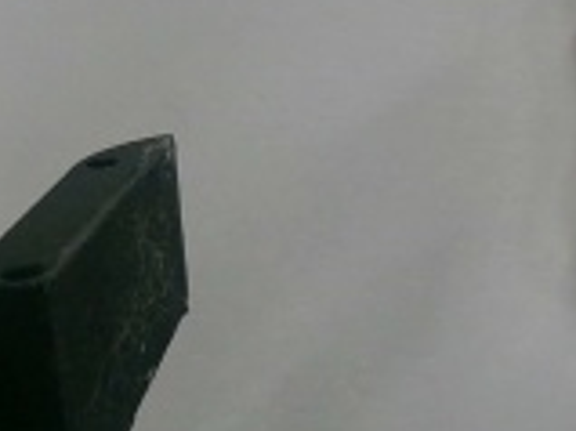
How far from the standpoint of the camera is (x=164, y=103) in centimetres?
19.8

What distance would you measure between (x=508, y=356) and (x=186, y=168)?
0.287 ft

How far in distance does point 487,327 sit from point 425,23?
0.268ft

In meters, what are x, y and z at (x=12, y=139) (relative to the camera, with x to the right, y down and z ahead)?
(-0.064, -0.018, 0.195)

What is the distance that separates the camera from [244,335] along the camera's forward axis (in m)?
0.179

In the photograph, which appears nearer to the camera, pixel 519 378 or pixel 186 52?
pixel 519 378

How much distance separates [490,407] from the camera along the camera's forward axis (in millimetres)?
172

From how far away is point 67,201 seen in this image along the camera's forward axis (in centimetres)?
9.1

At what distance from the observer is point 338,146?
0.634ft

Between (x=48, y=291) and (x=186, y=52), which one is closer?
(x=48, y=291)

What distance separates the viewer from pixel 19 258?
7.9cm

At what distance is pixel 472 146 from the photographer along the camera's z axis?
19.3 centimetres

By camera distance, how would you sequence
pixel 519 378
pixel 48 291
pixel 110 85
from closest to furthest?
pixel 48 291
pixel 519 378
pixel 110 85

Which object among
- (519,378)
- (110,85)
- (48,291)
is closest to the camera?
(48,291)

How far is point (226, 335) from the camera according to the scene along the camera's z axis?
0.179 m

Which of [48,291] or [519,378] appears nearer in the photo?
[48,291]

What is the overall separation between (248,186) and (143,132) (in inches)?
1.14

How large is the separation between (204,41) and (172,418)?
9.3cm

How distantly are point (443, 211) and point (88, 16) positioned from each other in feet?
0.335

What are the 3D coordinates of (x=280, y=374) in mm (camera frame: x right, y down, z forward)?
(-1, 35, 176)

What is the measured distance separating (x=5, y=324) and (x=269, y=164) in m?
0.120

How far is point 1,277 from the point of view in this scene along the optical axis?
7.7cm

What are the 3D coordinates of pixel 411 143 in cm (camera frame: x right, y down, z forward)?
(3.1, -1.8, 19.3)
